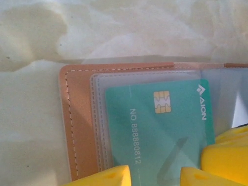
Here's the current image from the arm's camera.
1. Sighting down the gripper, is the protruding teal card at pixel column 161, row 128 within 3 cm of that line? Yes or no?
Yes.
